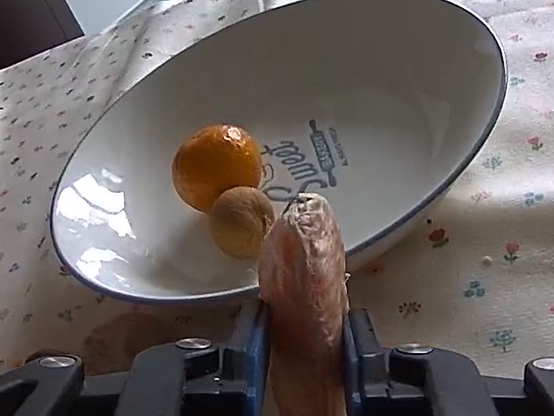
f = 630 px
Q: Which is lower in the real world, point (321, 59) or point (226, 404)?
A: point (321, 59)
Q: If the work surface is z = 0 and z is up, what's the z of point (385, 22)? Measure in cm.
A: 2.9
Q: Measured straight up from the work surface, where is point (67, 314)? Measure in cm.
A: 0.0
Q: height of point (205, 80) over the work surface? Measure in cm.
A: 2.5
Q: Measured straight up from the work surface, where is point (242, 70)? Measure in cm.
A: 2.2
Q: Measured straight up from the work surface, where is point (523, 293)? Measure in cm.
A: 0.0
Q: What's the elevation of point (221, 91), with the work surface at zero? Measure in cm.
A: 1.8
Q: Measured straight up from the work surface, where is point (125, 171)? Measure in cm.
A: 2.0
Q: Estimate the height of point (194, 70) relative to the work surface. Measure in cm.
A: 3.0
